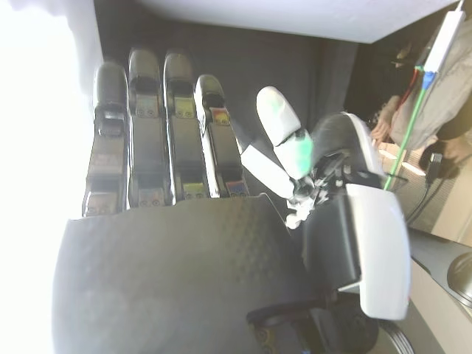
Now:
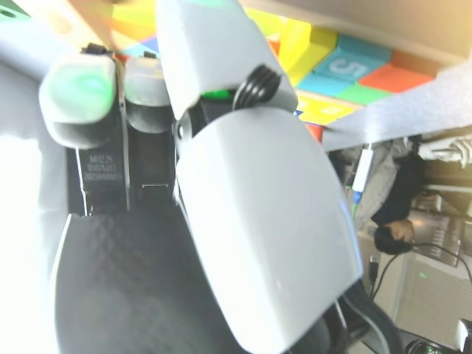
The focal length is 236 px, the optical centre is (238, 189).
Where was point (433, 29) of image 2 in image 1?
out of view
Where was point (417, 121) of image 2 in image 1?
out of view
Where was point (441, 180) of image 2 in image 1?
out of view
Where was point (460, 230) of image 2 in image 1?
out of view
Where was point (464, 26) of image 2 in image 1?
out of view
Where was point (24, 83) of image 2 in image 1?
out of view
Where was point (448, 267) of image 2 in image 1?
out of view
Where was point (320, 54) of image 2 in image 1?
out of view
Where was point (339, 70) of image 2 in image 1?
out of view
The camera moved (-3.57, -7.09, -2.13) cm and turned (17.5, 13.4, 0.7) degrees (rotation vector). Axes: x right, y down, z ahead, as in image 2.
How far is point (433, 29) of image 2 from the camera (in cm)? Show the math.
In image 1: out of view, so can't triangulate
Estimated depth ~ 10.8 cm
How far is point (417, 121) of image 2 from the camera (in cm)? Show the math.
In image 1: out of view, so can't triangulate
Estimated depth ~ 29.5 cm
